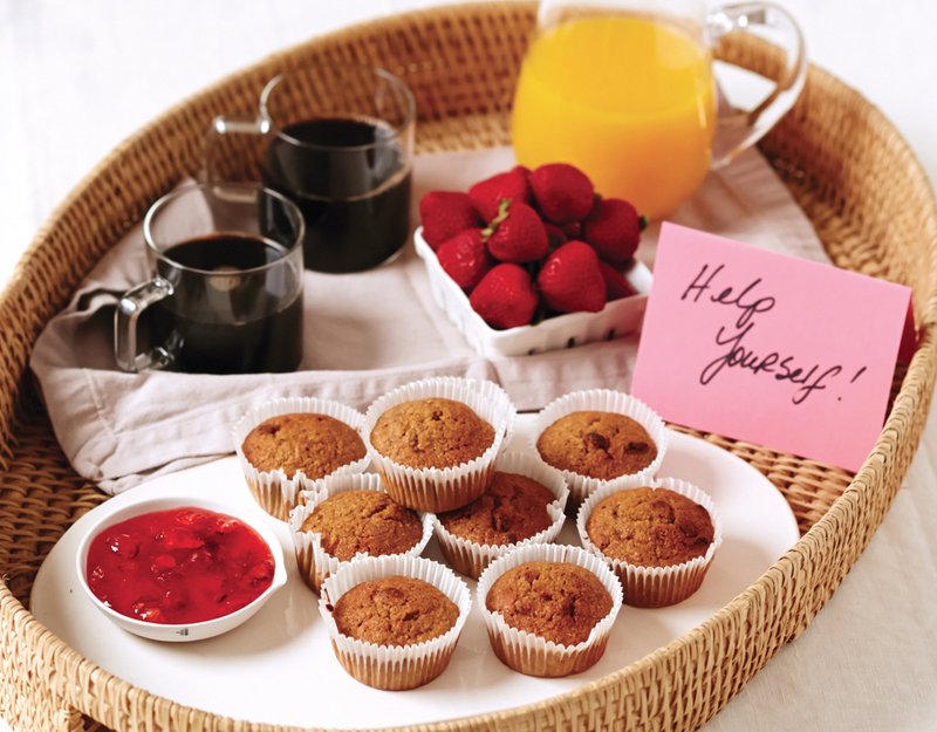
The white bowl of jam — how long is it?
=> 9.4 centimetres.
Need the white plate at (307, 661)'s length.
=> 32.8 centimetres.
